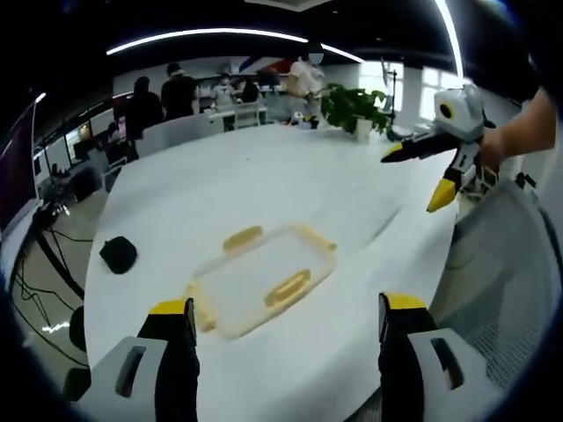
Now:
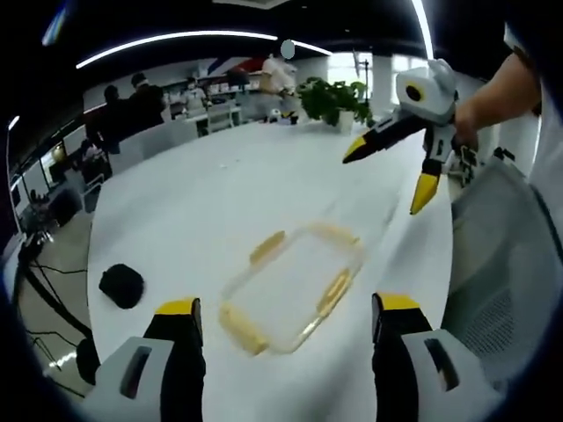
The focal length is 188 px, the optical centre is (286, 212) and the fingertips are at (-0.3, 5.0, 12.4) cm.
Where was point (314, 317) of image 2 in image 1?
[267, 311]
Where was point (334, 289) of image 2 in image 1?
[286, 288]
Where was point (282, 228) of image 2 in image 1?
[263, 224]
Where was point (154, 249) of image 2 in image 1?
[155, 228]
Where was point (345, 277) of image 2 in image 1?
[302, 279]
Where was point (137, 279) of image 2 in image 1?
[132, 250]
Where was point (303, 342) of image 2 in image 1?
[250, 331]
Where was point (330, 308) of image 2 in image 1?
[283, 305]
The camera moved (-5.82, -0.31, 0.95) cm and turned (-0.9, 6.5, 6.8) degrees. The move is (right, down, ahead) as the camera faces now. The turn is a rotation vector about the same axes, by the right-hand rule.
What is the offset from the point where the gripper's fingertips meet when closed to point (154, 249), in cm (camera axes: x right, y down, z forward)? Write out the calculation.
Same point in image 1: (155, 228)
Lens distortion: too large to triangulate
Depth by eye: about 26.1 cm
Right of the camera: about -22.9 cm
Down from the camera: about 6.4 cm
Offset = (right, down, depth) - fingertips = (-22.9, 6.4, 26.1) - (-0.3, 5.0, 12.4) = (-22.6, 1.4, 13.7) cm
Between the fingers? no
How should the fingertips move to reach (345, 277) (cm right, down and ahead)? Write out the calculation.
Same point in image 1: (302, 279)
Lens distortion: small
Without the rotation = (302, 279) rotated by (0.9, -6.5, -6.8) degrees = (288, 274)
Disparity in x = 288 - 345 = -57 px
Pixels from centre = 288 - 286 = 2 px
Depth = (focal length * move right - pixels from centre * move ahead) / disparity = (188 * (-5.82) - 2 * 0.95) / (-57) = (-1094.16 - 1.9) / (-57) = -1096.06 / (-57) = 19.2 cm
Right of the camera: about 6.5 cm
Down from the camera: about 7.2 cm
Offset = (right, down, depth) - fingertips = (6.5, 7.2, 19.2) - (-0.3, 5.0, 12.4) = (6.8, 2.2, 6.8) cm
Between the fingers? no
